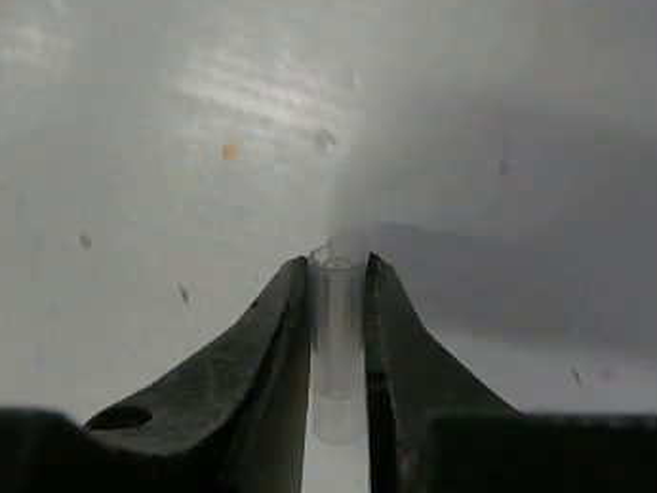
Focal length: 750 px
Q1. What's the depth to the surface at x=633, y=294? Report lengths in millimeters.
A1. roughly 159 mm

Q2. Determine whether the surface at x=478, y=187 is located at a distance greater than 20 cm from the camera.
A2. no

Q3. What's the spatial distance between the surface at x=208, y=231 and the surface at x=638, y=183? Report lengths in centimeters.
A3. roughly 9.3 cm

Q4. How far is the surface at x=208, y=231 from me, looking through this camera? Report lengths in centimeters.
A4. roughly 17.1 cm

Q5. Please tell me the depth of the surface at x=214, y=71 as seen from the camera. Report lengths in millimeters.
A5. roughly 153 mm

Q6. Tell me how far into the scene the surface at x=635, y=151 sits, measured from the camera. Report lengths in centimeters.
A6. roughly 14.4 cm

